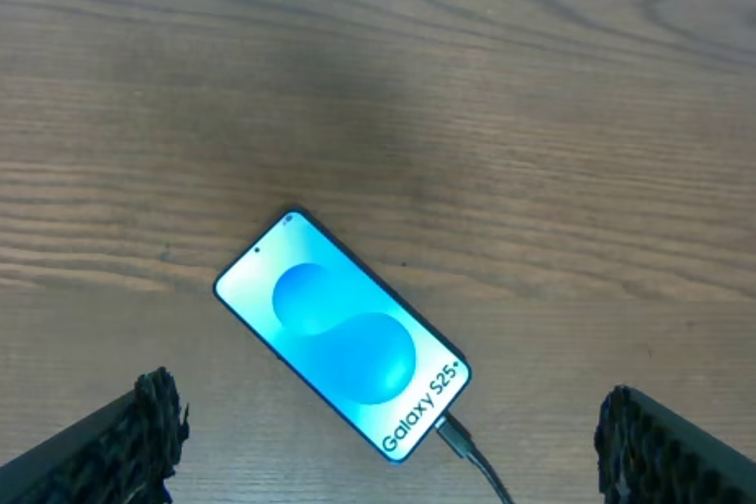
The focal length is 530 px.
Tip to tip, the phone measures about 15.5 centimetres.
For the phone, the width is 7.4 centimetres.
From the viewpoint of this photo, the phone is 32.4 centimetres away.
